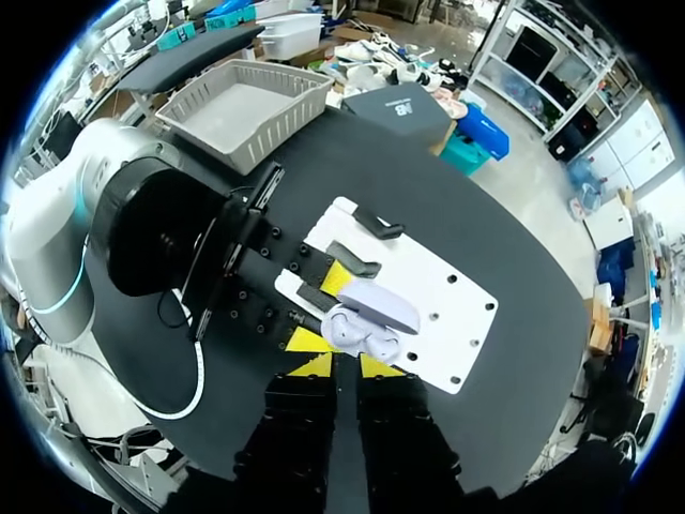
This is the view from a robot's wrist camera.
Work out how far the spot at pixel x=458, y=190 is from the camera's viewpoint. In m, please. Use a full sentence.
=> The range from the camera to the spot at pixel x=458, y=190 is 0.348 meters.
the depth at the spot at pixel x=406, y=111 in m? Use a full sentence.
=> The spot at pixel x=406, y=111 lies at roughly 0.549 meters from the camera.
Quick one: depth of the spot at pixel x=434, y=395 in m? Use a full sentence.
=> The spot at pixel x=434, y=395 has a depth from the camera of 0.267 meters.
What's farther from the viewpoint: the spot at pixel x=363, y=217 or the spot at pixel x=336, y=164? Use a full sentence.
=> Comparing the spot at pixel x=363, y=217 with the spot at pixel x=336, y=164, the object at greater depth is the spot at pixel x=336, y=164.
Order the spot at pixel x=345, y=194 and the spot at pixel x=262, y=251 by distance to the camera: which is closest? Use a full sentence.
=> Comparing how far the spot at pixel x=345, y=194 and the spot at pixel x=262, y=251 are from the camera, the nearer is the spot at pixel x=262, y=251.
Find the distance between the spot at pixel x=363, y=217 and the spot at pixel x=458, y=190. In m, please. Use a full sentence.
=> The straight-line distance between the spot at pixel x=363, y=217 and the spot at pixel x=458, y=190 is 0.201 meters.
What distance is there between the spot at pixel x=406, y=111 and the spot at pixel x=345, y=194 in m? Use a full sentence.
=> The spot at pixel x=406, y=111 and the spot at pixel x=345, y=194 sit about 0.464 meters from each other.
